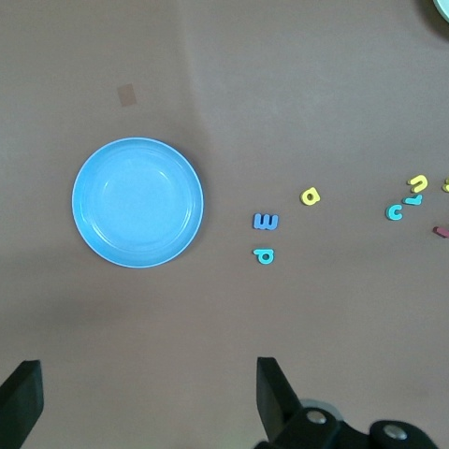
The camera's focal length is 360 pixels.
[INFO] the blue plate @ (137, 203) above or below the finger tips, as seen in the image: above
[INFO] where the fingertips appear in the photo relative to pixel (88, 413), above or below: above
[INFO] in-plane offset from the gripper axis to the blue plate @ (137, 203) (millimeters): 48 to the left, then 66 up
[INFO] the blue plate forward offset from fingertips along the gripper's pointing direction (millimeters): 409
